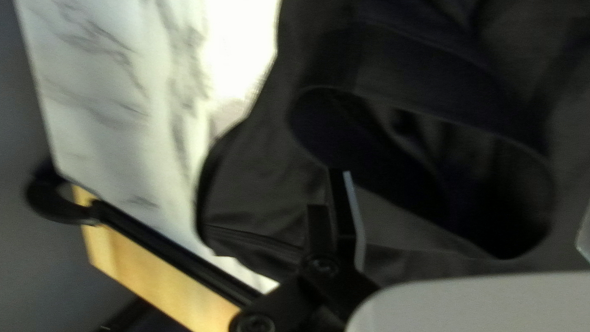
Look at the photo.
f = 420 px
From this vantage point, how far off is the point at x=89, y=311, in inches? 26.7in.
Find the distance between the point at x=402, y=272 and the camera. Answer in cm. 24.7cm.
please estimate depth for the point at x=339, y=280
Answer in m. 0.096m.
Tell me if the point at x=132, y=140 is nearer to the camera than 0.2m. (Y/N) N.
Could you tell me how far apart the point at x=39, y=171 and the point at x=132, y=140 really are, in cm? 19.3cm.
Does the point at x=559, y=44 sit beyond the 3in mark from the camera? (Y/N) Y.
